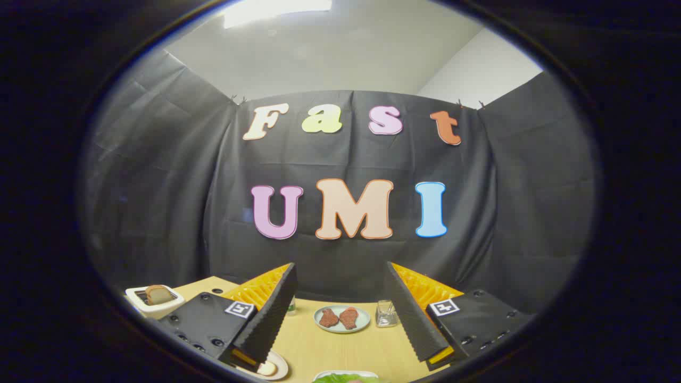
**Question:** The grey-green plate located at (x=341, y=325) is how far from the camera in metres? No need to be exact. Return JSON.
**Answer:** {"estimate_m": 0.44}

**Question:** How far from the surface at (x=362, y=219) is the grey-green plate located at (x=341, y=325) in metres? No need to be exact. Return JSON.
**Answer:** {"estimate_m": 0.52}

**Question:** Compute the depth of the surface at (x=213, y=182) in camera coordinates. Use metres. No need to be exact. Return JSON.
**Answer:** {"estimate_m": 0.84}

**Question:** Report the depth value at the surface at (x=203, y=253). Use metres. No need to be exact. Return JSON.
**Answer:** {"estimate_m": 0.73}

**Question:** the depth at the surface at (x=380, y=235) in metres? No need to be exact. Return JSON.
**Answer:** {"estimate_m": 0.76}

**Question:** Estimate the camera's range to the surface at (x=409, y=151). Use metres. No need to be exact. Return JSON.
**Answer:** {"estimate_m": 0.83}

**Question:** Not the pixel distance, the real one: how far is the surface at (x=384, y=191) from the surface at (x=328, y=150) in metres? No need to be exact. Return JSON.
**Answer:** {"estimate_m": 0.37}

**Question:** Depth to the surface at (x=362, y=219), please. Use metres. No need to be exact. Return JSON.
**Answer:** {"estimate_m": 0.78}

